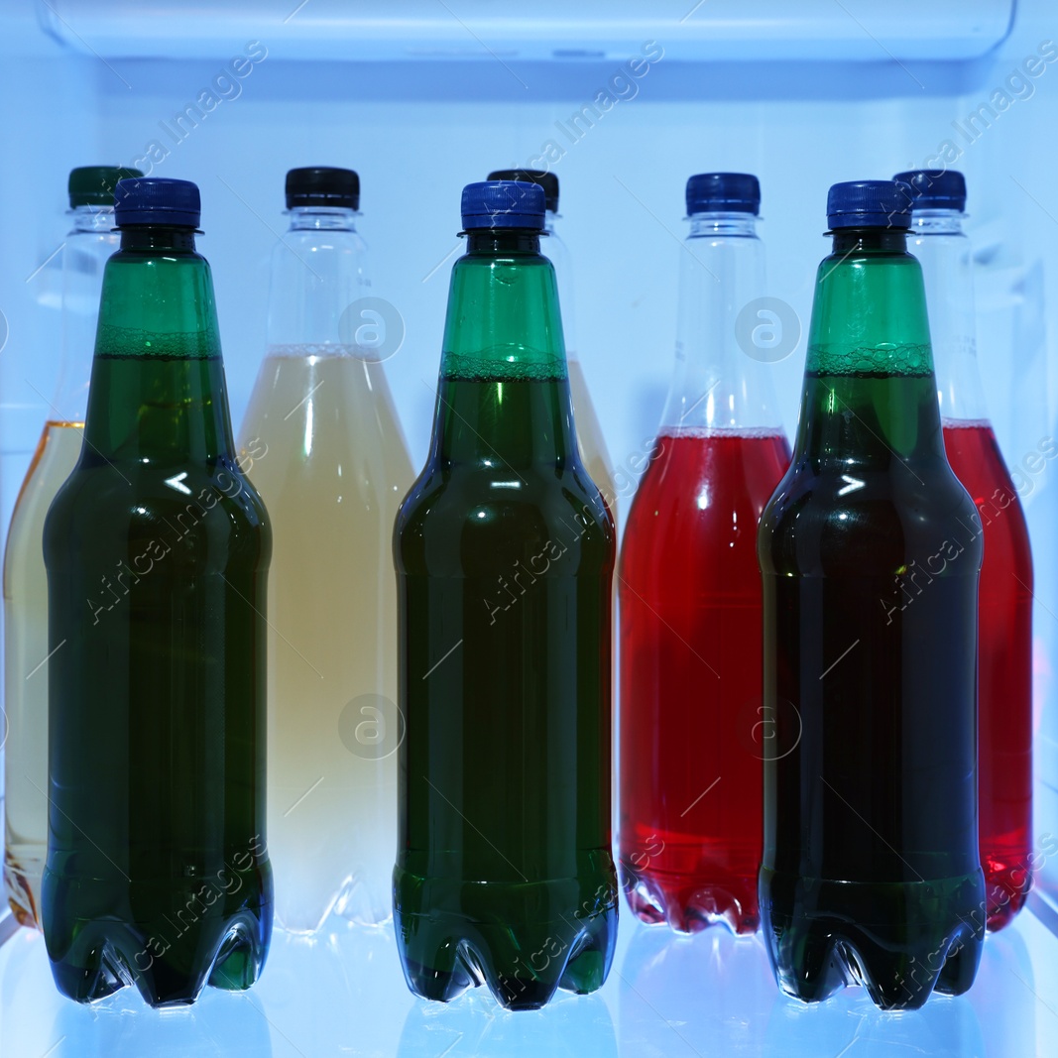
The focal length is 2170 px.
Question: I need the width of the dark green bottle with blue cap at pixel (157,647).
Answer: 0.078 m

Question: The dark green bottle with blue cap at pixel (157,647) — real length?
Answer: 0.308 m

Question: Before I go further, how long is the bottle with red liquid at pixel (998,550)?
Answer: 0.318 m

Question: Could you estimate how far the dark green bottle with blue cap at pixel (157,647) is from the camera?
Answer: 0.810 m

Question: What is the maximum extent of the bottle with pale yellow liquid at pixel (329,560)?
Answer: 0.314 m

